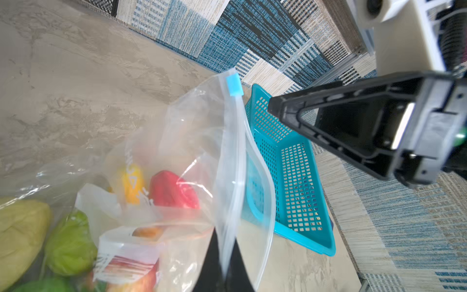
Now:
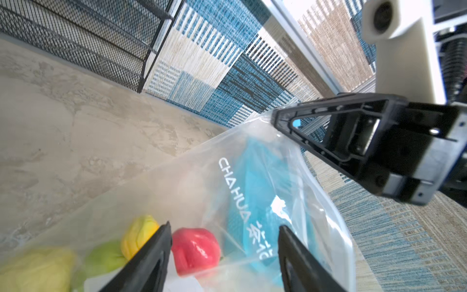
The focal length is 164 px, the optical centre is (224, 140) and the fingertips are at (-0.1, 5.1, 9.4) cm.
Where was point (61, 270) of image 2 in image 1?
[39, 217]
